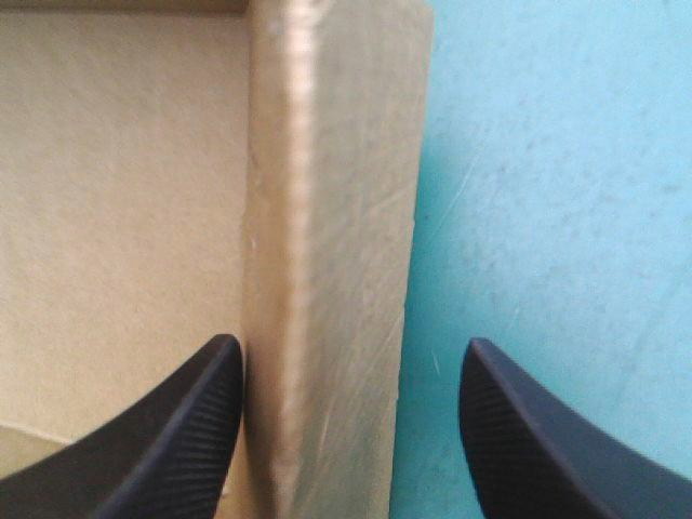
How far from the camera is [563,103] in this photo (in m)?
0.205

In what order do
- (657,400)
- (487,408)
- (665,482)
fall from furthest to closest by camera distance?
1. (657,400)
2. (487,408)
3. (665,482)

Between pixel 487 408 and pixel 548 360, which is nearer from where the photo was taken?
pixel 487 408

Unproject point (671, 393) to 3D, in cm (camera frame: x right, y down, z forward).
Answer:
(11.2, 5.4, 18.4)

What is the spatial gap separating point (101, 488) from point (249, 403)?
0.053 meters

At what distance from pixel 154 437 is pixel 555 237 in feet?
0.539

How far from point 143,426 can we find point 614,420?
0.167m

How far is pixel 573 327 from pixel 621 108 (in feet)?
0.272

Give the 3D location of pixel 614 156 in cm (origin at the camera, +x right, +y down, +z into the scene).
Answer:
(10.0, -2.9, 19.9)

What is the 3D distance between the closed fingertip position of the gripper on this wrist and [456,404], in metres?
0.094

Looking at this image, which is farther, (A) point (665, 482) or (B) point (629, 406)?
(B) point (629, 406)

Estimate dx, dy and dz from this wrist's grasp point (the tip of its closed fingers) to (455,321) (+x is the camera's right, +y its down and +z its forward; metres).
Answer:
(0.041, 0.001, 0.083)

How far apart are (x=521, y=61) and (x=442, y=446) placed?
15.1cm

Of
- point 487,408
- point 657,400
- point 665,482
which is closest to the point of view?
point 665,482

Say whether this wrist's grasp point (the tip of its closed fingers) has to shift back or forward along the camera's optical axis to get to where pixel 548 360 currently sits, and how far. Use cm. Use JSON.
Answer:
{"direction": "forward", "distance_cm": 7.3}

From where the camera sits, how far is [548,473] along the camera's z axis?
74 millimetres

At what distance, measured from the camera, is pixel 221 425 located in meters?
0.104

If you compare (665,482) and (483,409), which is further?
(483,409)

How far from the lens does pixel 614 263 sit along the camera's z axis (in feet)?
0.637

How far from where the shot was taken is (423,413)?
203mm

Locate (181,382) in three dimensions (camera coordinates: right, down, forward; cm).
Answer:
(-2.9, 2.6, 9.5)

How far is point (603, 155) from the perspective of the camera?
0.200 meters

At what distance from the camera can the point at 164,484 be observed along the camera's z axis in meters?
0.075

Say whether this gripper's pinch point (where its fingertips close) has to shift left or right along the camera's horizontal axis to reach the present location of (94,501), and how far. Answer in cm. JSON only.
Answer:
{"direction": "left", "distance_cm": 3.0}

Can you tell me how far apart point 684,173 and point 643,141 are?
0.059ft

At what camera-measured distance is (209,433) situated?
0.321 ft

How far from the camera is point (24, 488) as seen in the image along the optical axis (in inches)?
2.50
